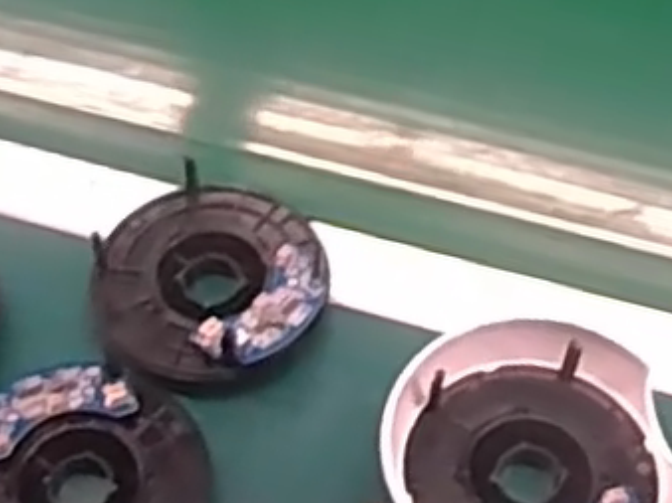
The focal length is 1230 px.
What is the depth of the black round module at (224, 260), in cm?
53.7
